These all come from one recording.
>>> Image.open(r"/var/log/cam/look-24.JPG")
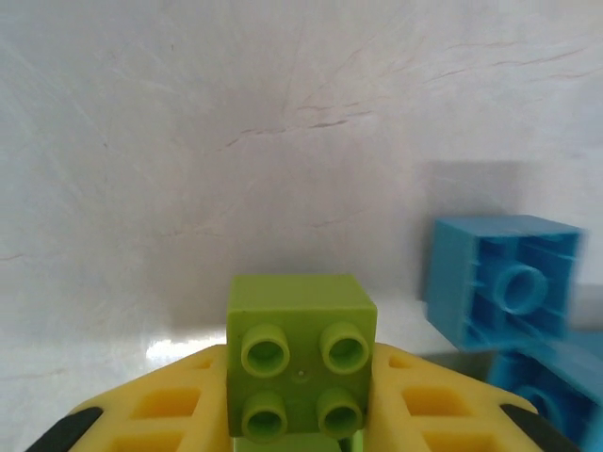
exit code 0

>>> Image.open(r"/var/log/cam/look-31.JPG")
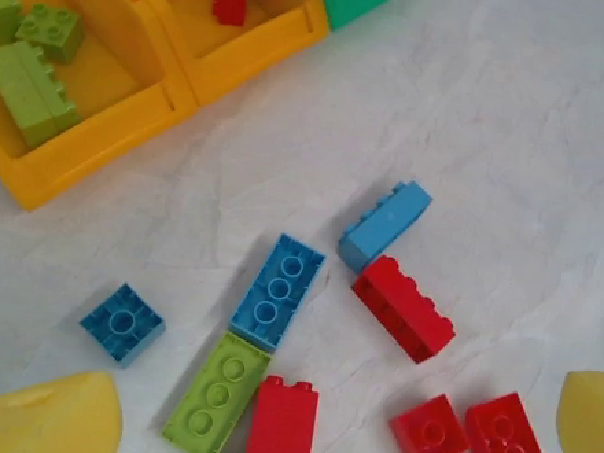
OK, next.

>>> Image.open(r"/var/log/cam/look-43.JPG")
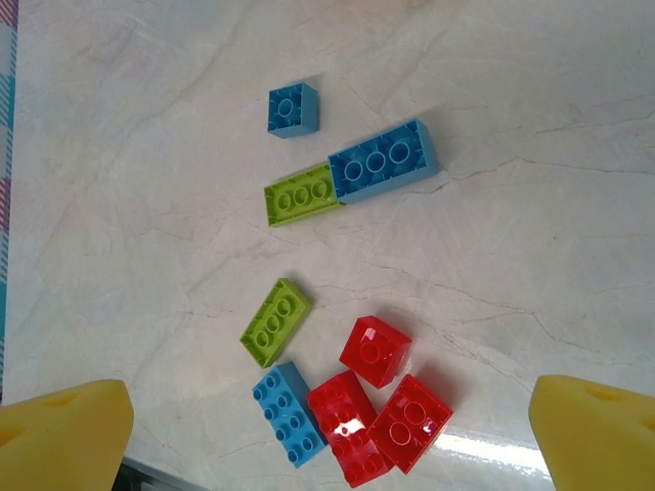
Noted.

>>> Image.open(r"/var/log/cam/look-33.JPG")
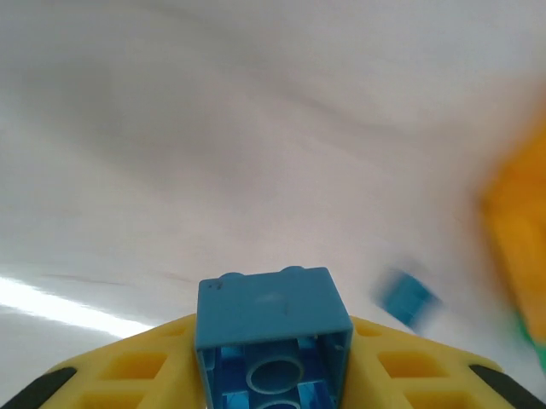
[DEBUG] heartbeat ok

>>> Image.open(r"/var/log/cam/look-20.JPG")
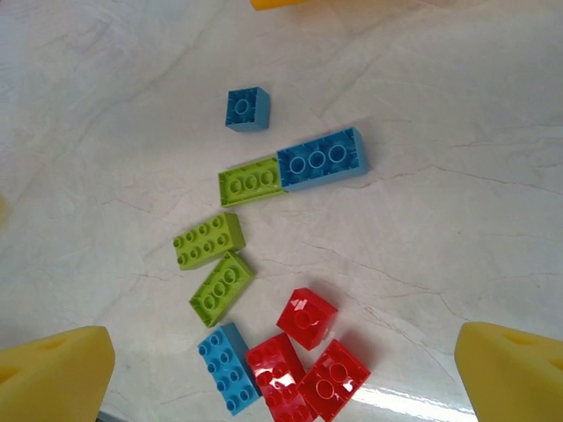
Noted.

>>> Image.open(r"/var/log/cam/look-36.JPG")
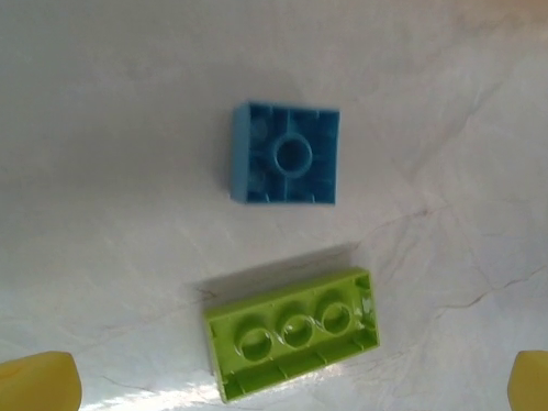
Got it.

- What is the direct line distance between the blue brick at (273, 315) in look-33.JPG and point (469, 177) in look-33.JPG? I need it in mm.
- 261 millimetres
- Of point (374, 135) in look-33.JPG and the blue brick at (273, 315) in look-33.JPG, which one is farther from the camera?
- Point (374, 135) in look-33.JPG
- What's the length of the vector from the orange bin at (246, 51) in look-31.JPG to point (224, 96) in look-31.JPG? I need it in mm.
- 44 millimetres
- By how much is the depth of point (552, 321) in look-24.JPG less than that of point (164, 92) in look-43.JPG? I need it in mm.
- 313 millimetres
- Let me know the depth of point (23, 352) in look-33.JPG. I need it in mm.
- 141 millimetres
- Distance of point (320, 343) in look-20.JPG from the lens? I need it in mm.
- 262 millimetres
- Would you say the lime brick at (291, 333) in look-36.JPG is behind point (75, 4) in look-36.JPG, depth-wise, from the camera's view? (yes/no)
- Yes
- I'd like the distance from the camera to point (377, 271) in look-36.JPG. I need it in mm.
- 179 millimetres
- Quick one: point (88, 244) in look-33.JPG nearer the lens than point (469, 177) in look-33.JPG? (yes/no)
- Yes
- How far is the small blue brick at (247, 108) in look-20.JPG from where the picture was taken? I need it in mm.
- 291 millimetres
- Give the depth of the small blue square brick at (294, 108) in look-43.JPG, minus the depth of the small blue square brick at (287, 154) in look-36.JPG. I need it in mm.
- 145 millimetres
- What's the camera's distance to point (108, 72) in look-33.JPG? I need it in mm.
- 125 millimetres
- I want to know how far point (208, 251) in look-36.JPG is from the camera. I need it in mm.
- 155 millimetres
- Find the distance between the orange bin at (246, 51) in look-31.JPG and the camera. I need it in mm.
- 362 millimetres
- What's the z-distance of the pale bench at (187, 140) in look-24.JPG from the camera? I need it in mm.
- 95 millimetres
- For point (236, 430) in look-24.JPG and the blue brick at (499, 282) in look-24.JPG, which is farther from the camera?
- The blue brick at (499, 282) in look-24.JPG
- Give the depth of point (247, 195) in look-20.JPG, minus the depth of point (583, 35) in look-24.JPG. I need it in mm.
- 194 millimetres
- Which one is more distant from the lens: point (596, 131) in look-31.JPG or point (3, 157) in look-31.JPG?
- Point (596, 131) in look-31.JPG
